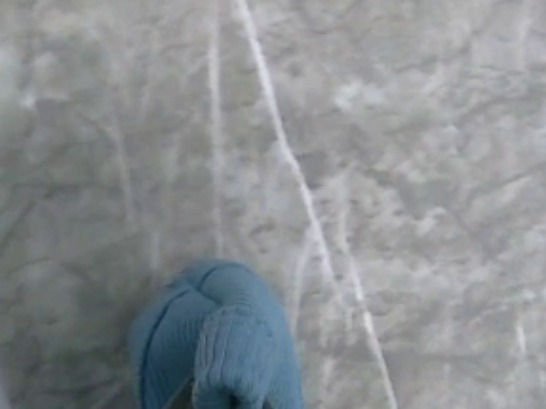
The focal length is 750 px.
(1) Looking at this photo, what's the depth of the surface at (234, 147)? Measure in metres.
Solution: 0.202 m.
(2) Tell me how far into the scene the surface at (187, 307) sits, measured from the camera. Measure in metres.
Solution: 0.167 m.
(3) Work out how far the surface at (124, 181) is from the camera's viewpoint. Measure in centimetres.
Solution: 18.3 cm.
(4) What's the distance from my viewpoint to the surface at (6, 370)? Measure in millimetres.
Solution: 162 mm.
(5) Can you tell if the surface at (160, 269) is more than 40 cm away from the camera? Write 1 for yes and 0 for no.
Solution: 0
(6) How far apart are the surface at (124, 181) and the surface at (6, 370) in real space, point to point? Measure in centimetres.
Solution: 5.3 cm.
